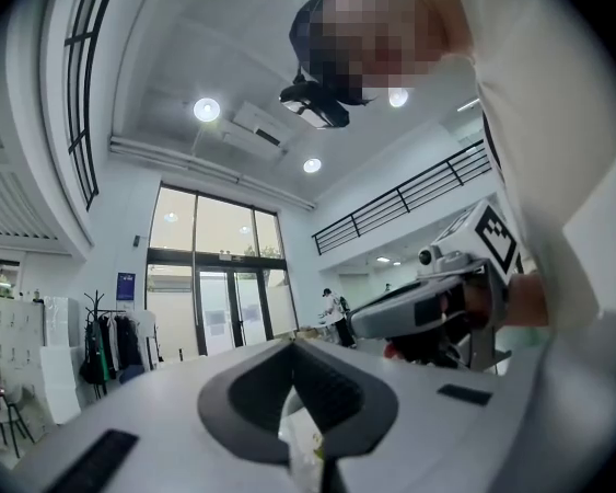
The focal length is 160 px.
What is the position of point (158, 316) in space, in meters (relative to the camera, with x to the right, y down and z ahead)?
(-2.590, 1.181, 2.045)

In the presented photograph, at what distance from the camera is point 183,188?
330.7cm

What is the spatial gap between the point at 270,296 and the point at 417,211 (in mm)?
4168

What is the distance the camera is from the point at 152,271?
225.5 cm

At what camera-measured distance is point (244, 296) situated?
3457 mm

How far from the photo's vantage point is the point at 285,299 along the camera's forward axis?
418.6cm

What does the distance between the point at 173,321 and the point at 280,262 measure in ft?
9.87

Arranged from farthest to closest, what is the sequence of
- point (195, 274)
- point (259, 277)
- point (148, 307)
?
point (259, 277)
point (195, 274)
point (148, 307)

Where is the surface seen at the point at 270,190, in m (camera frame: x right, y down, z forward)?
(-1.083, -1.689, 4.703)

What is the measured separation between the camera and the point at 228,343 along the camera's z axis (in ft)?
9.02

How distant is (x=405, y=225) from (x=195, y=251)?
4.85 meters

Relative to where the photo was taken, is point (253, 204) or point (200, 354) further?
point (253, 204)

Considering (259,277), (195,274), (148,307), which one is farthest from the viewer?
(259,277)

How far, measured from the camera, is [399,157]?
4.17 metres

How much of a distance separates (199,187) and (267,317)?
3.62m

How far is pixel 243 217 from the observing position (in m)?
4.36

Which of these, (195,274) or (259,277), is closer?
(195,274)

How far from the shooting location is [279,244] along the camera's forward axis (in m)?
4.89

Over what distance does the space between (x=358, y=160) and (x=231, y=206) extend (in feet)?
13.51

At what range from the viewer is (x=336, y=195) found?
5441mm

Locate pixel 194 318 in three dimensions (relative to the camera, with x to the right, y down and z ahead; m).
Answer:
(-2.127, 1.335, 2.501)

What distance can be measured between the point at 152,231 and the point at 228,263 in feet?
5.73

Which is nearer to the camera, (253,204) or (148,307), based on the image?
(148,307)
